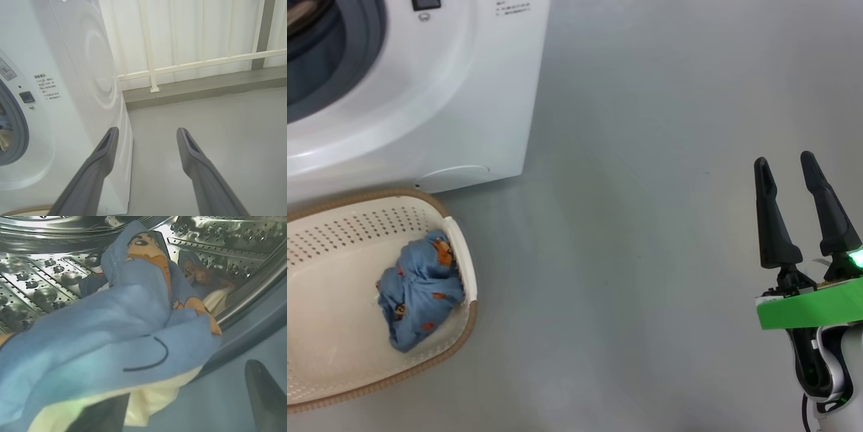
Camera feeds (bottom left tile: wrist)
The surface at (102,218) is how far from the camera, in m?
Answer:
0.409 m
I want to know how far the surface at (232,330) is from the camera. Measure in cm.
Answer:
16.5 cm
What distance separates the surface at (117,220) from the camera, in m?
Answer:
0.414 m
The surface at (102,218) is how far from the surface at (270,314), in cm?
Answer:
32.9 cm
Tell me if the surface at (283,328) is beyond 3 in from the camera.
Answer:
yep
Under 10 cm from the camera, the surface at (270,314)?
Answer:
nope
